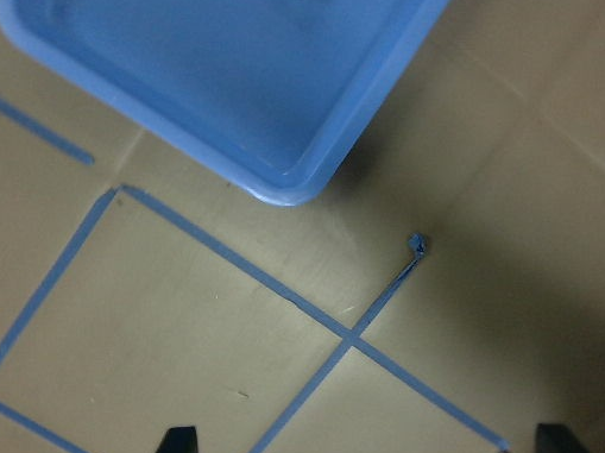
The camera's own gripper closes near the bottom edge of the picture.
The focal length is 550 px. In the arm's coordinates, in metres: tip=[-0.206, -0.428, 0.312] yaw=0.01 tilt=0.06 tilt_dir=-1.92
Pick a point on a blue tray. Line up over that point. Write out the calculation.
Blue tray: pixel (258, 77)
Going straight down, the gripper lands at: (351, 240)
Offset right in the image ~ -0.068 m
Offset up in the image ~ 0.131 m
Image right, in the arm's axes = (cos(yaw), sin(yaw)) = (cos(0.01), sin(0.01)) = (1.000, 0.010)
Image up, in the arm's axes = (-sin(yaw), cos(yaw)) = (-0.010, 1.000)
Move = offset right * image right + offset up * image up = -0.068 * (1.000, 0.010) + 0.131 * (-0.010, 1.000) = (-0.069, 0.130) m
Goal = tip + move = (-0.206, -0.428) + (-0.069, 0.130) = (-0.275, -0.298) m
Length of the move = sqrt((-0.069)**2 + 0.130**2) = 0.147 m
Lined up before moving (within 0.02 m)? 0.147 >= 0.02, so no
